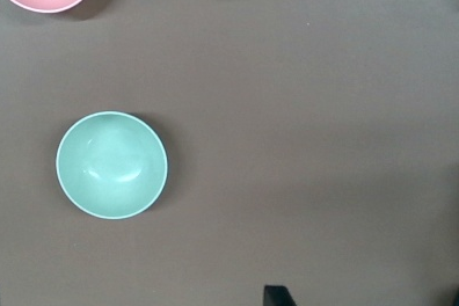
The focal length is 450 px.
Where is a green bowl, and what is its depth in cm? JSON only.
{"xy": [111, 159], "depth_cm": 59.6}
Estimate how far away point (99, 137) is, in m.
0.587
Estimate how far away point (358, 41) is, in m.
0.559
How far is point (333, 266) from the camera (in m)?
0.622
